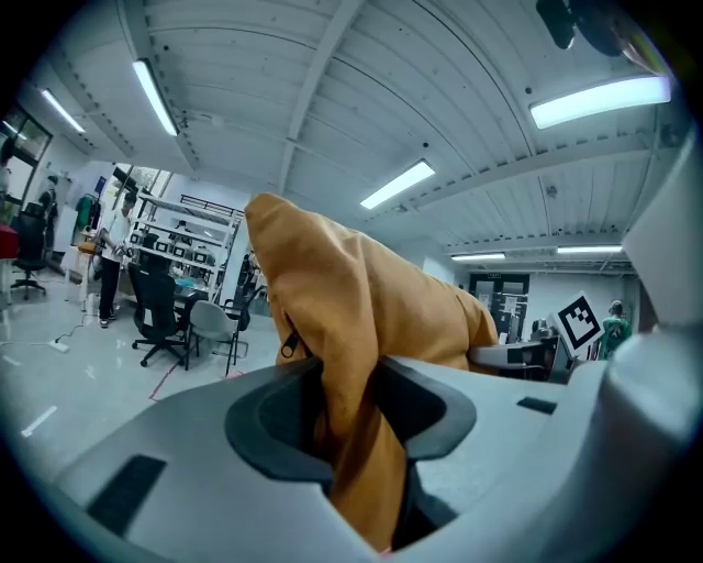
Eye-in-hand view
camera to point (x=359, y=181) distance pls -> 240.5 centimetres
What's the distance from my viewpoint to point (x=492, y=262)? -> 367.3 centimetres
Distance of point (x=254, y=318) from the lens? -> 306.8 centimetres
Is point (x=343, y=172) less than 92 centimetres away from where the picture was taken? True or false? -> false
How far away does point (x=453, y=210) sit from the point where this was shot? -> 243.7 centimetres
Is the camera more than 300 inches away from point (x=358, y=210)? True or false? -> false
